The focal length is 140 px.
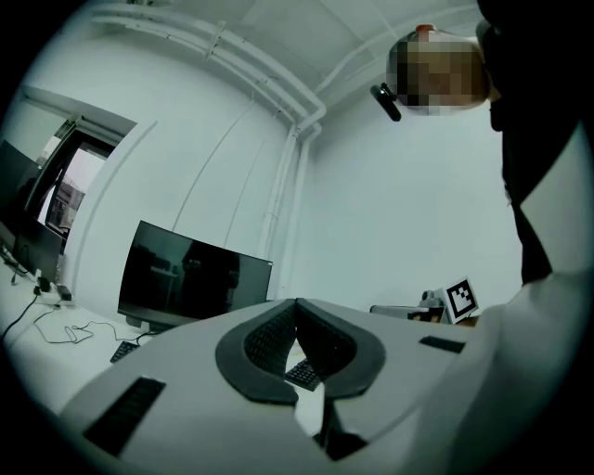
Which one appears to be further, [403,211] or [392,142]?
[392,142]

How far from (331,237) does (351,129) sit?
1336 millimetres

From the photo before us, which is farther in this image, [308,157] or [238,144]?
[308,157]

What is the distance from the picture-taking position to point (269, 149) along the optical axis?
114.8cm

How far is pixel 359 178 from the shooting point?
108.5 cm

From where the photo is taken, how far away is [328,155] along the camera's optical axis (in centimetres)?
151.3

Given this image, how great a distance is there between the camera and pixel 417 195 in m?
0.71

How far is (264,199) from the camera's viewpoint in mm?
1038

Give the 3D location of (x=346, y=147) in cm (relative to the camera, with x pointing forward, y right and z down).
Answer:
(131.9, 53.7, -93.2)

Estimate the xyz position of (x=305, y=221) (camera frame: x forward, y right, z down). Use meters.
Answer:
(1.308, 0.086, -0.125)

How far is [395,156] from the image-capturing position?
87.8 centimetres

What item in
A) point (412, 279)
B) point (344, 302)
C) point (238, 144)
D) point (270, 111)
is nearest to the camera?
point (412, 279)

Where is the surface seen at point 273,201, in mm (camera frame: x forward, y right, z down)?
(973, -166, -233)

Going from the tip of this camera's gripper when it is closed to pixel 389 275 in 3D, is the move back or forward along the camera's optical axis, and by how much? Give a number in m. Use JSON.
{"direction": "forward", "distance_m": 0.601}

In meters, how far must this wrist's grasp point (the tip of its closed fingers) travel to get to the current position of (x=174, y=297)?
0.58

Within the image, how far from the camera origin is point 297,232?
3.961ft

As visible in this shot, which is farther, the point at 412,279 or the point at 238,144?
the point at 238,144

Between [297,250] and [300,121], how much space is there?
1422 mm

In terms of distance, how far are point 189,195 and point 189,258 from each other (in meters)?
0.43

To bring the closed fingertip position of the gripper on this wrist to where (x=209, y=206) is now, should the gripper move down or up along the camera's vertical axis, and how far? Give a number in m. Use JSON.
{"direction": "up", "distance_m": 0.222}

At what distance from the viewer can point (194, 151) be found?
0.71m

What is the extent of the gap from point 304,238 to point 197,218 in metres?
0.86

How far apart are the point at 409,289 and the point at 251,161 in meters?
1.35

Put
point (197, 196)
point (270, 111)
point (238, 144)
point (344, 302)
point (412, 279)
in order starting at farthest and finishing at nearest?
point (270, 111)
point (238, 144)
point (344, 302)
point (197, 196)
point (412, 279)

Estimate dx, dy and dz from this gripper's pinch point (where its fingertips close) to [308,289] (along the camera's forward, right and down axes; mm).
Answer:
(993, 90, 404)

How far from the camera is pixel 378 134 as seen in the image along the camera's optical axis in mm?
1055

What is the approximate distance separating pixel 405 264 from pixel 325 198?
900 mm
